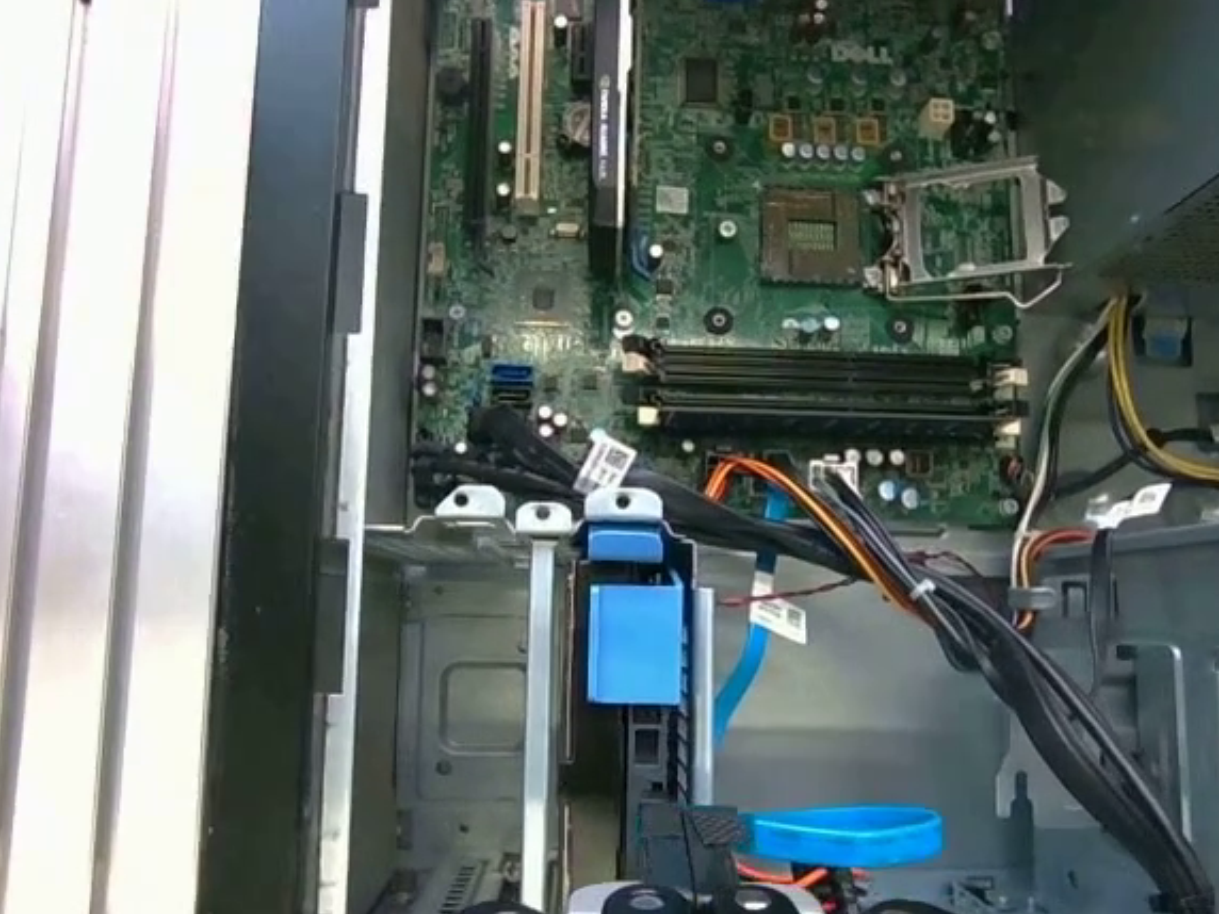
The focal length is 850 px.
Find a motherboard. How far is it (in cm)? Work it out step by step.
Location: (674, 188)
Edge pixels: (427, 237), (1014, 264)
Span in the image = sqrt((1014 - 427)^2 + (264 - 237)^2) = 588 px
Physical span ≈ 23.9 cm
Depth = focal length * physical span / span in the image = 850 * 23.9 / 588 = 34.5 cm
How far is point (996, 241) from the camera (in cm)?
35.1
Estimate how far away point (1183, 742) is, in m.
0.247
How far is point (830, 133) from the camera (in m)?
0.350
